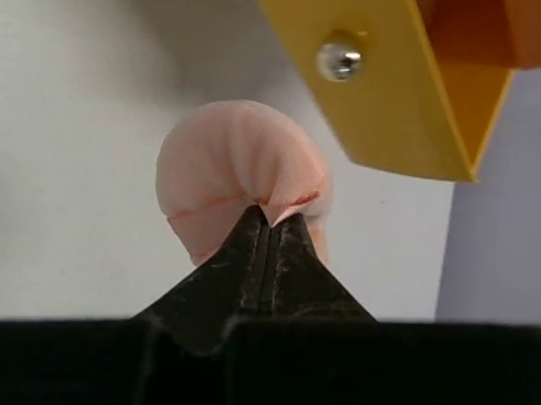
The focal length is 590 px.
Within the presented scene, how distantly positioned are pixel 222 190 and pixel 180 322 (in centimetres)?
7.5

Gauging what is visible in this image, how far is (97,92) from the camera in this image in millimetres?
327

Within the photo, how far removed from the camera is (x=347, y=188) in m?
0.557

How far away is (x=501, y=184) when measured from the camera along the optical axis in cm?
78.6

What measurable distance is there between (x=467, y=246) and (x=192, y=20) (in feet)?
1.896

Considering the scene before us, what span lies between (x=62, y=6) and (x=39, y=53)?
0.090 ft

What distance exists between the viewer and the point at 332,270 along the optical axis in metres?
0.561

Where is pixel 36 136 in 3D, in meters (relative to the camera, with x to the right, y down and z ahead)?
(-0.119, -0.034, 0.305)

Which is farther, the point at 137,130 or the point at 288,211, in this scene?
the point at 137,130

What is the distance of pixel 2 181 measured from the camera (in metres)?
0.296

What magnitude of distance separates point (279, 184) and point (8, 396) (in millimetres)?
113

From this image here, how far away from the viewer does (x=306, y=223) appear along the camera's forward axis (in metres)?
0.140

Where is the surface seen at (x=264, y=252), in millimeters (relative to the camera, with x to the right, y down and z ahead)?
(-1, 9, 111)

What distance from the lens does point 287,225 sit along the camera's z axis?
5.07 inches

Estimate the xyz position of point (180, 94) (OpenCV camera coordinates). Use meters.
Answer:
(-0.057, -0.069, 0.374)

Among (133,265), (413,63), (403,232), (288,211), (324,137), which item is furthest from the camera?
(403,232)

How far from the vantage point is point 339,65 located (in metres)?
0.260

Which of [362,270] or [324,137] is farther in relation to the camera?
[362,270]

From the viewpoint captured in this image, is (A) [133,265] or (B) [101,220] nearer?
(B) [101,220]

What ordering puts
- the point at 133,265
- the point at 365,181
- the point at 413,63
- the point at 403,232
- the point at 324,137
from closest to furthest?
the point at 413,63 → the point at 133,265 → the point at 324,137 → the point at 365,181 → the point at 403,232

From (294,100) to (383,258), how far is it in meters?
0.248

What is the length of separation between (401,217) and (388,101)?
1.276ft

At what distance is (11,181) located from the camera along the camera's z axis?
0.983 ft
